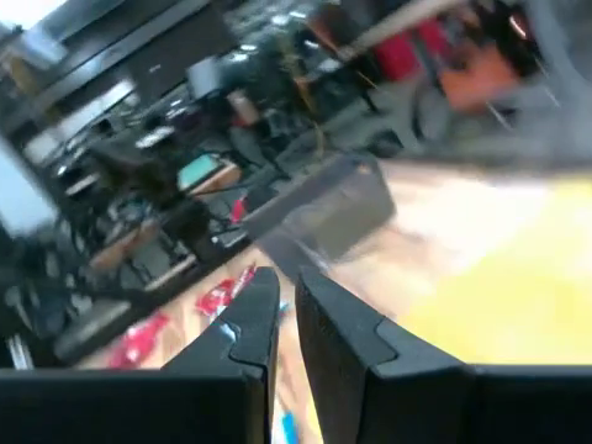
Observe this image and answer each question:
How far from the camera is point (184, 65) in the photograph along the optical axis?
3955 millimetres

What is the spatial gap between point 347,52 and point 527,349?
14.101 feet

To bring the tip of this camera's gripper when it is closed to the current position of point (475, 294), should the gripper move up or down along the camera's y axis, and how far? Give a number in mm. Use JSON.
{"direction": "down", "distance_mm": 42}

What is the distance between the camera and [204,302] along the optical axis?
0.640 m

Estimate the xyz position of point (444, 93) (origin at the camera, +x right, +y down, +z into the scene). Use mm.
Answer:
(1093, -957, 3081)

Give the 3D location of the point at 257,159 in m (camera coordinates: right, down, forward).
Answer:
(-0.421, -0.662, 4.254)

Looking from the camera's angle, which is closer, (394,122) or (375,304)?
(375,304)

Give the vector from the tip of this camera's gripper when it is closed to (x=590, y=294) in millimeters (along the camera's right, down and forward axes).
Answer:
(201, 32, 184)

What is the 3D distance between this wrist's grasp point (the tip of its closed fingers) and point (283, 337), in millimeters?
348

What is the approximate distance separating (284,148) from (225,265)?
365.1cm

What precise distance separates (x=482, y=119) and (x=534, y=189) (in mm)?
2684

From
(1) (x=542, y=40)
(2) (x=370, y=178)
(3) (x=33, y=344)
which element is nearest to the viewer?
(2) (x=370, y=178)

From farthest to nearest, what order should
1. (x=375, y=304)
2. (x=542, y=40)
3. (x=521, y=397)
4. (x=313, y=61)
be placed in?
(x=313, y=61) > (x=542, y=40) > (x=375, y=304) > (x=521, y=397)

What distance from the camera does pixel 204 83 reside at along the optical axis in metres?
4.018

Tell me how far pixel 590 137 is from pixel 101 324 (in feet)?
2.733

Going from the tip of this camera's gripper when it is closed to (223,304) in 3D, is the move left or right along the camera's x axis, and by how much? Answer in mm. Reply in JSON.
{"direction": "left", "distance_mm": 108}

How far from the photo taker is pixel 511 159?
489 millimetres

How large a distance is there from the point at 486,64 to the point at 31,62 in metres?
3.788

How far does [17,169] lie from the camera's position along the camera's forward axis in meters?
3.060

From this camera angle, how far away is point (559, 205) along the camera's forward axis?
388 mm

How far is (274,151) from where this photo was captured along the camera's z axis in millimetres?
4271

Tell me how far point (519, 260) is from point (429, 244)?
100mm

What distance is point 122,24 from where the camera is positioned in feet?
12.349

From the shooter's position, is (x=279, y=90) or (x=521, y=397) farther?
(x=279, y=90)

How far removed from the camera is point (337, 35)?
411.5 centimetres

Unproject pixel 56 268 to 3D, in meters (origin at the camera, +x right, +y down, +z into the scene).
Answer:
(-1.337, 0.258, 2.115)

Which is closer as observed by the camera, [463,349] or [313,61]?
[463,349]
